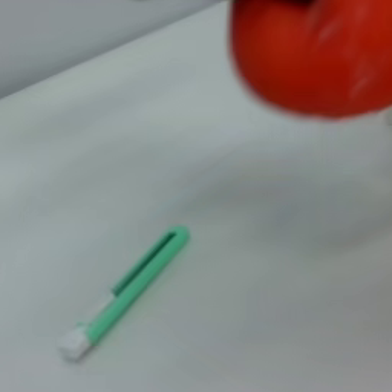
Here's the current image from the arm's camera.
Of the orange at (x=329, y=6) and the knife at (x=124, y=293), the lower depth value goes to the orange.
Relative to the surface at (x=91, y=275), the surface at (x=116, y=35) is further back by 38.6 cm.
Looking through the camera, the surface at (x=383, y=16) is about 37.6 cm away.
Of the two, the surface at (x=388, y=49) and the surface at (x=126, y=257), the farther is the surface at (x=126, y=257).
Relative to the camera, the surface at (x=308, y=224) sits at a depth of 56.5 cm.
Straight-line distance, the surface at (x=270, y=253) to the knife at (x=124, y=293): 8.9 cm.
The camera sees the surface at (x=270, y=253) at a depth of 54.8 cm.
